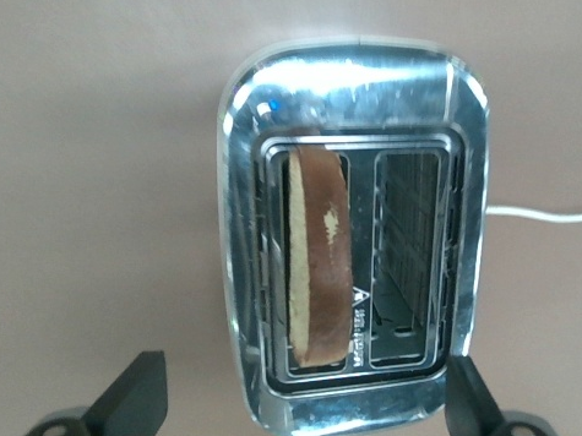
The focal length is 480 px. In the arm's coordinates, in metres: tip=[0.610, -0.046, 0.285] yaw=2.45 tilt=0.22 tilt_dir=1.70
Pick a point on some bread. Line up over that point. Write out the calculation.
Bread: pixel (319, 218)
Spot straight below the gripper: (300, 302)
Error right in the image ≈ 0.010 m
Error up in the image ≈ 0.038 m
Image right, in the arm's axes = (cos(yaw), sin(yaw)) = (cos(2.45), sin(2.45)) = (-0.770, 0.638)
Image up, in the arm's axes = (-sin(yaw), cos(yaw)) = (-0.638, -0.770)
Move = error right × image right + error up × image up = 0.010 × (-0.770, 0.638) + 0.038 × (-0.638, -0.770) = (-0.032, -0.023) m
Target = tip + move = (0.610, -0.046) + (-0.032, -0.023) = (0.578, -0.069) m
Distance to move = √((-0.032)² + (-0.023)²) = 0.039 m
Lined up before moving (within 0.02 m)? 0.039 ≥ 0.02, so no
